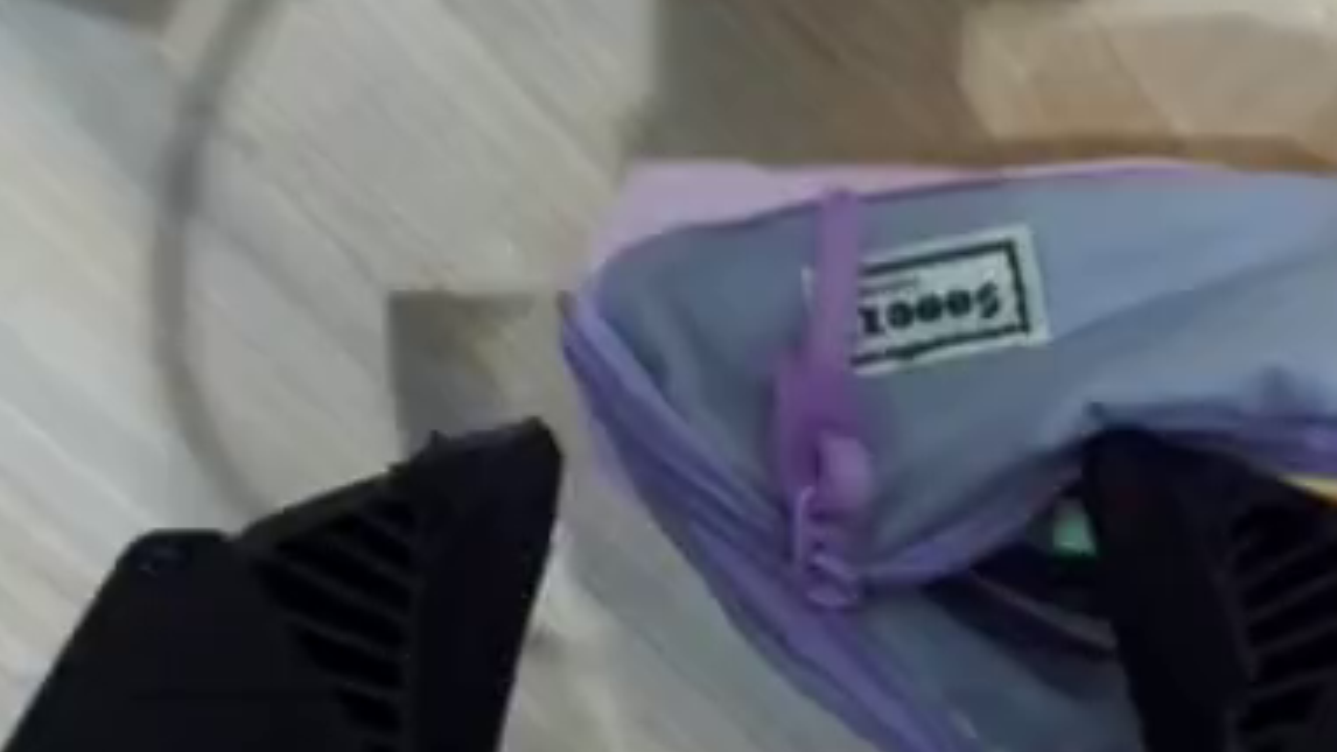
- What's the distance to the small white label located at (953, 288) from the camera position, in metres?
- 0.21 metres
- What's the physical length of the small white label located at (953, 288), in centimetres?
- 3 centimetres
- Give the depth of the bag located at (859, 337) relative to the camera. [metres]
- 0.21 metres
